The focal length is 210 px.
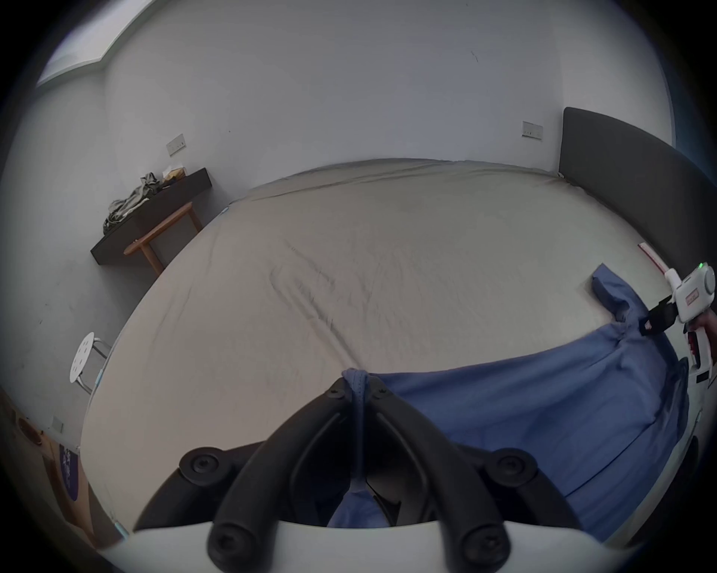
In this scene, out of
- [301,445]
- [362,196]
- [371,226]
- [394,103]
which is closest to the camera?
[301,445]

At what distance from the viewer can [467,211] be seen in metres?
0.49

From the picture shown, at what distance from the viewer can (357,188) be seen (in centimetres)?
71.4

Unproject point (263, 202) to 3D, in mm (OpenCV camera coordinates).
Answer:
(-398, -354, 784)

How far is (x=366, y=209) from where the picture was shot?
0.56m

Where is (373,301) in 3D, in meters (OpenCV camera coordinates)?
(0.021, 0.021, 0.312)

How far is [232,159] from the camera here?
960 millimetres

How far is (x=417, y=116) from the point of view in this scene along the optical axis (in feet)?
2.70

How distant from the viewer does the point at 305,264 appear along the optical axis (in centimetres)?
40.6

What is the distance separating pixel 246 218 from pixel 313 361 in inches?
26.09

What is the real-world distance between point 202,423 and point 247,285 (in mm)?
269

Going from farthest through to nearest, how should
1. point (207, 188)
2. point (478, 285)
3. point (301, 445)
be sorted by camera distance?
point (207, 188)
point (478, 285)
point (301, 445)

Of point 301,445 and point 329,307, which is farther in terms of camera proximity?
point 329,307

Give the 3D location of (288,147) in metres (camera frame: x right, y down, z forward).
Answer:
(-0.379, -0.756, 0.949)

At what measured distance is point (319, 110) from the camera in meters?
0.82

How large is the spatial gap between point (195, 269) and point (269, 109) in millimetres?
934

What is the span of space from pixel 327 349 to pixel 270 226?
46.6 cm

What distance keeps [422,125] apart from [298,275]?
1.04m

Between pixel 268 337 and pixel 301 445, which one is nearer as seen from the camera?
pixel 301 445

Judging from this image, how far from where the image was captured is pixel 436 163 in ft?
2.94

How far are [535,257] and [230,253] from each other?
729 mm

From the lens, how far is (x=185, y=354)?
27.5 cm

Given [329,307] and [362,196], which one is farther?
[362,196]
